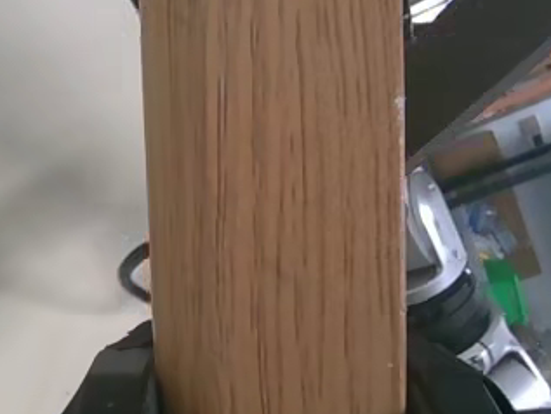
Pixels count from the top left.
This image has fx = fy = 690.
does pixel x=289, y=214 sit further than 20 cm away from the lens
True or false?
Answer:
False.
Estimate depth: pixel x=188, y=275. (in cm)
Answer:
Roughly 7.5 cm.
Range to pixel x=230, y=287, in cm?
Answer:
Roughly 7.4 cm.
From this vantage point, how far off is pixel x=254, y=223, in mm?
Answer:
Roughly 76 mm.
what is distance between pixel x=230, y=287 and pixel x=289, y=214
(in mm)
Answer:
Roughly 10 mm.
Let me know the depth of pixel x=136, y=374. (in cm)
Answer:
Roughly 7.6 cm.
